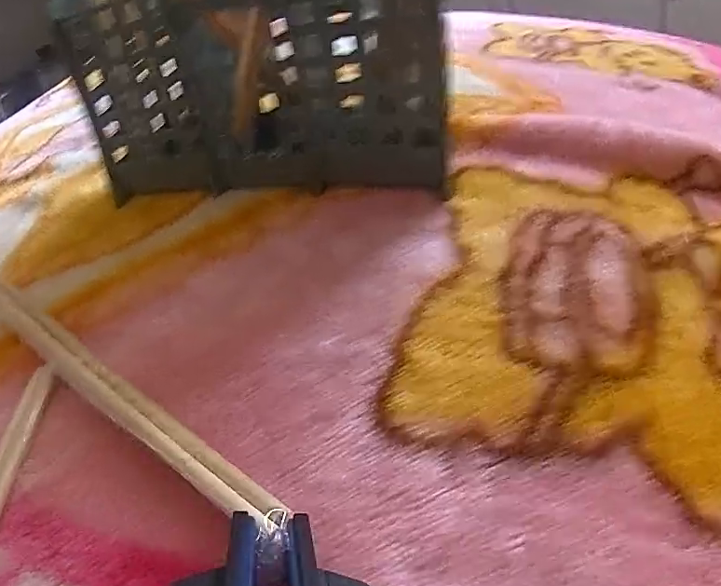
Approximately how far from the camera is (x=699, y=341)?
0.17 meters

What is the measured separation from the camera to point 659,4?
1167mm

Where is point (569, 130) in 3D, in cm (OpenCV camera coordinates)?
(11.1, -8.7, 27.9)

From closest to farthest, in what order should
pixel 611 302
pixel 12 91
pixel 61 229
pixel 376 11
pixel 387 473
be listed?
pixel 387 473, pixel 611 302, pixel 376 11, pixel 61 229, pixel 12 91

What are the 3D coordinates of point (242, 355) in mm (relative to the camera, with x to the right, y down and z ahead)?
(-37, 19, 176)

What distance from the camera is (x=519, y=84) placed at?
369 millimetres

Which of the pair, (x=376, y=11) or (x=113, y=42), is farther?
(x=113, y=42)

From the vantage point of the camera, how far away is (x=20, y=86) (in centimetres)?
101.1

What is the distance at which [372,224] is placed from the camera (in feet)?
0.76

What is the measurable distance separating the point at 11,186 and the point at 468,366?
33.9 centimetres

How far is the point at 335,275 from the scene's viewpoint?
20.6 cm

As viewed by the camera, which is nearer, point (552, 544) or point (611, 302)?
point (552, 544)

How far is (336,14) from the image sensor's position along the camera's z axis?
0.693 feet

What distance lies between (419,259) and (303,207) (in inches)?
2.61

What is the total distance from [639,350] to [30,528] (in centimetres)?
18.8

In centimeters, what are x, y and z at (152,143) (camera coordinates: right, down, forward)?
(-9.8, -7.6, 26.2)

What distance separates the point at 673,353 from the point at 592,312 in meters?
0.03

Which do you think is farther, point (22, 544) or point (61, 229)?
point (61, 229)

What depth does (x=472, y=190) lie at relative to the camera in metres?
0.25

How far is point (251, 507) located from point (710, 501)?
4.60 inches

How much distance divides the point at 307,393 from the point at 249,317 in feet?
0.14

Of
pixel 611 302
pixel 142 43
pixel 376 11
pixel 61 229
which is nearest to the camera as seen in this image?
pixel 611 302

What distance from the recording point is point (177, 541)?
0.407 ft
